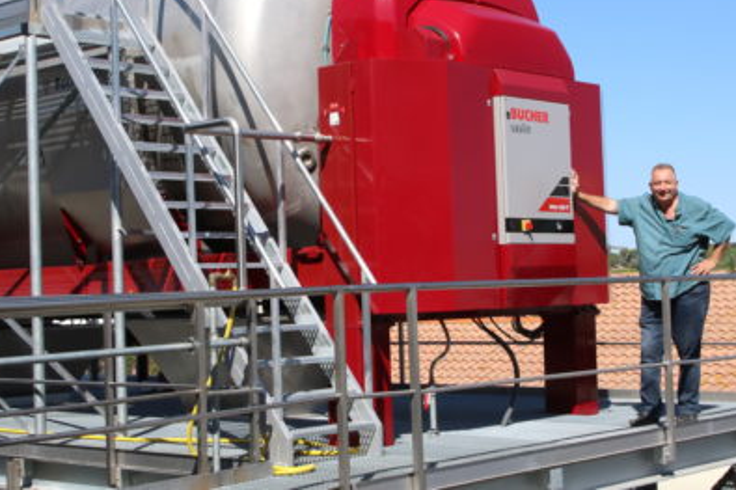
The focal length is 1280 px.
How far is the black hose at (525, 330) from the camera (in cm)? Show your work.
Edge pixels: (511, 322), (543, 332)
Physical span ≈ 27.2 cm
Span in pixels = √((543 - 511)² + (332 - 322)²) = 34 px
Depth = focal length · physical span / span in pixels = 1280 · 27.2 / 34 = 1024.0 cm
